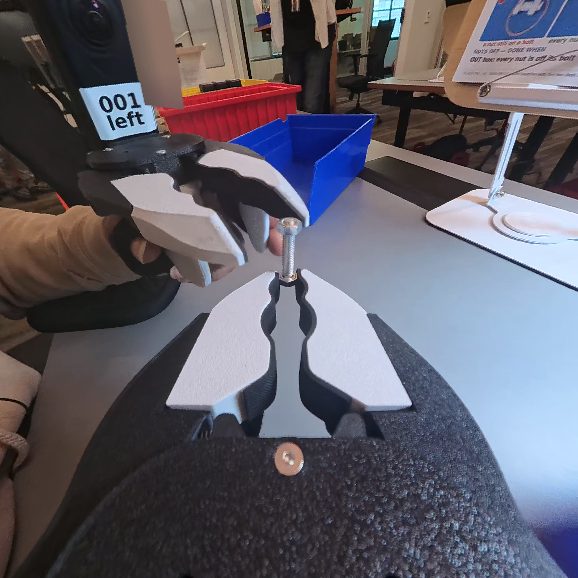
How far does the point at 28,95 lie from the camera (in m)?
0.895

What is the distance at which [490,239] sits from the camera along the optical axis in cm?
32.9

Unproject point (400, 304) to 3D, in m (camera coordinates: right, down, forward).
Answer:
(0.125, 0.018, 0.272)

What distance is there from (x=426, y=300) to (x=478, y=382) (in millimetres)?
94

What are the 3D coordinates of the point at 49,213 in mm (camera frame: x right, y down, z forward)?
(-2460, -778, 2491)

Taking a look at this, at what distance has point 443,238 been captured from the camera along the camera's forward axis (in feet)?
1.146

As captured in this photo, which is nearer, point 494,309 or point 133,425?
point 133,425

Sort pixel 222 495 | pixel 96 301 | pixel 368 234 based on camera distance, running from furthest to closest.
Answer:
pixel 368 234 → pixel 96 301 → pixel 222 495

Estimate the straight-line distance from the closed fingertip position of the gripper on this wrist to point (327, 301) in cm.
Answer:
4.7

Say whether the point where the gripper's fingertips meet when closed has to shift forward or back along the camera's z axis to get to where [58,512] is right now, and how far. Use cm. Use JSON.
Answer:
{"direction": "back", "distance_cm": 9.9}

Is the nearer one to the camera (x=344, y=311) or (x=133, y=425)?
(x=133, y=425)

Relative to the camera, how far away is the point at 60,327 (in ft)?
0.942

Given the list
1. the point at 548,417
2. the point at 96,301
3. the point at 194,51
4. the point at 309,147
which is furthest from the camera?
the point at 194,51

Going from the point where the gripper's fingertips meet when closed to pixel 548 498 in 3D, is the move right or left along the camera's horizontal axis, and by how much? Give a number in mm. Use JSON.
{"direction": "right", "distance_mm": 163}

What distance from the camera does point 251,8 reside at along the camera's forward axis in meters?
4.450

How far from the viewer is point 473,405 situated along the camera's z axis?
194 millimetres

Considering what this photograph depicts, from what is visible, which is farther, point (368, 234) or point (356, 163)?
point (356, 163)

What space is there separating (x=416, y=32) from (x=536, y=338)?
18.330 ft

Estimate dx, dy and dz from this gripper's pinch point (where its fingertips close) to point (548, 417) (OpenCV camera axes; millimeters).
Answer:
(195, 105, 38)

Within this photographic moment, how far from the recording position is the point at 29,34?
116.07 inches

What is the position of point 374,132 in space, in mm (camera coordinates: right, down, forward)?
(1186, -2178, 3371)

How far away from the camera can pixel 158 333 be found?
0.278 m

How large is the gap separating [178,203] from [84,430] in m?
0.228

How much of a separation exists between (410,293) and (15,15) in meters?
5.574

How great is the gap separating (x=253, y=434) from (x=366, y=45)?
6433 mm

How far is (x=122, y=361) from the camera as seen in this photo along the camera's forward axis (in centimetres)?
25.5

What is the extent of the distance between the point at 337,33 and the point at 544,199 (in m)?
6.174
